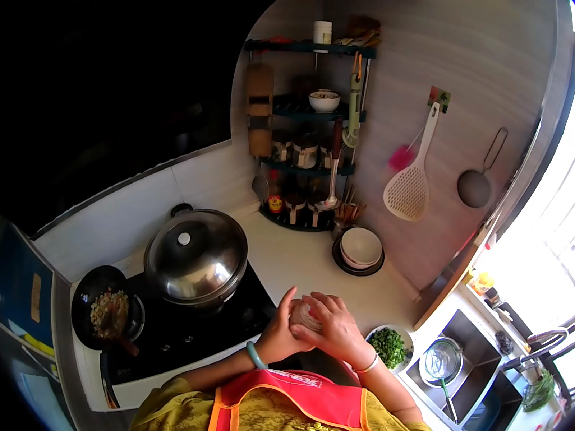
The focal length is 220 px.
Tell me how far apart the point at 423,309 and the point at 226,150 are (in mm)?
953

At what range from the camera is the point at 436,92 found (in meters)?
0.375

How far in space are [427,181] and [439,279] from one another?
0.489 metres

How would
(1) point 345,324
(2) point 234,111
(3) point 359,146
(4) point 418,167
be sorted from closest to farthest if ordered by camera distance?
1. (1) point 345,324
2. (4) point 418,167
3. (2) point 234,111
4. (3) point 359,146

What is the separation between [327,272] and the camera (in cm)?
81.9

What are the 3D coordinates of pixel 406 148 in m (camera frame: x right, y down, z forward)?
(0.325, -0.182, 0.526)

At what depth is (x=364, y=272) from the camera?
77.3 centimetres

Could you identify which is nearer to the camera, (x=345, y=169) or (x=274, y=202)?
(x=345, y=169)

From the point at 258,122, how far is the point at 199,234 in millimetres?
379

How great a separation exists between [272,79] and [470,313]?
1162mm

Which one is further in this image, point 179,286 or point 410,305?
point 410,305

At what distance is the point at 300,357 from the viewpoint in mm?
1138

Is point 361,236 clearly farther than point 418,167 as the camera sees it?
Yes

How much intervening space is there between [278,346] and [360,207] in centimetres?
60.3

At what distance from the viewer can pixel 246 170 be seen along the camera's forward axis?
81.0 centimetres

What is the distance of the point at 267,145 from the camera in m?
0.656

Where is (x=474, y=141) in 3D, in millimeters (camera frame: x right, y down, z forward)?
(436, -170, 358)

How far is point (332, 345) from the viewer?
0.304 m

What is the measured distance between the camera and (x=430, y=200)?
1.713ft

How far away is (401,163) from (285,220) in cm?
58.5

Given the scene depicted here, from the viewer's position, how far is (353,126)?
0.562 meters

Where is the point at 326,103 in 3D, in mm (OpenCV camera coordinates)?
(113, -332, 591)

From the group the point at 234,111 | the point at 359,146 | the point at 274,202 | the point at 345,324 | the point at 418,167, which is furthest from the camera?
the point at 274,202
